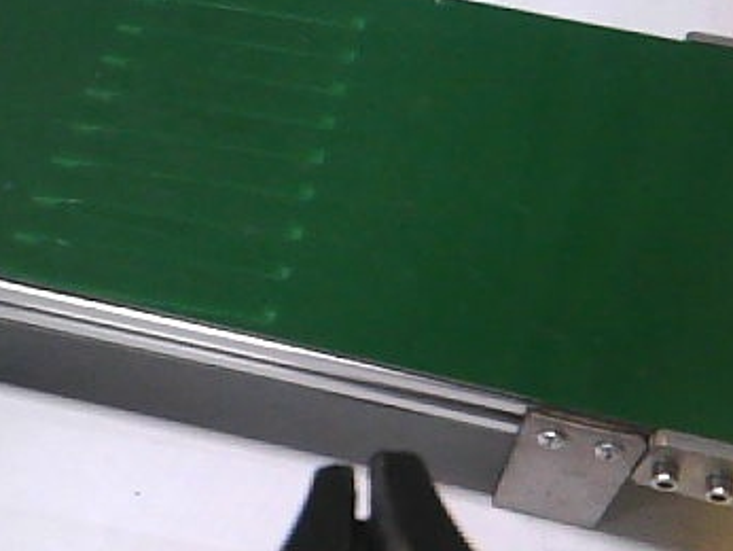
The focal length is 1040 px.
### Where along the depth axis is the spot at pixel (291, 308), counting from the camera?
29.5 cm

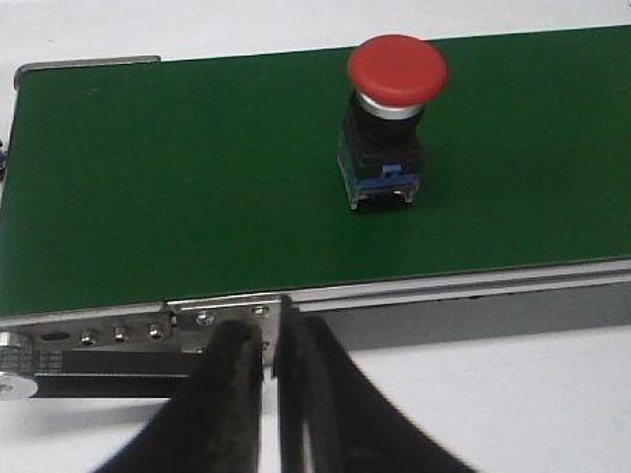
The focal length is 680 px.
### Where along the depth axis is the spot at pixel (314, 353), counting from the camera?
10.3 cm

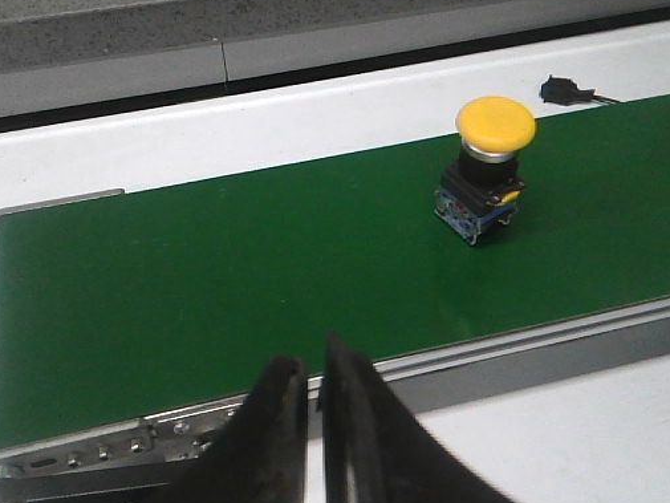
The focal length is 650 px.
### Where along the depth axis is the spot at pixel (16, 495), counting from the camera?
28.1 cm

